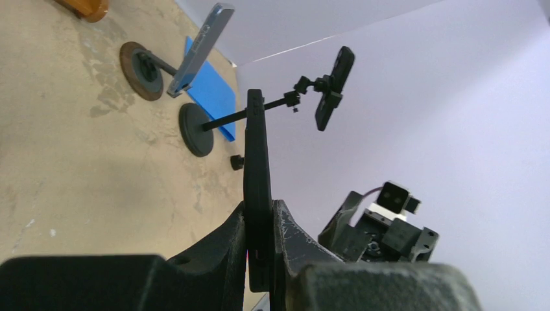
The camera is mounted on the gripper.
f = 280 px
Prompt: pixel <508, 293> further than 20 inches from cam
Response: Yes

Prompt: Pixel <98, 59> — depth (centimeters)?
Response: Roughly 36.0 centimeters

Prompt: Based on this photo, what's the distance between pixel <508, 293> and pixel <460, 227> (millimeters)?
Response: Roughly 187 millimeters

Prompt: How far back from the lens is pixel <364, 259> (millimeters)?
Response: Roughly 383 millimeters

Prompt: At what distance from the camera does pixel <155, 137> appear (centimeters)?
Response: Roughly 44.1 centimeters

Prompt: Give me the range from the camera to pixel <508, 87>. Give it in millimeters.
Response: Roughly 762 millimeters

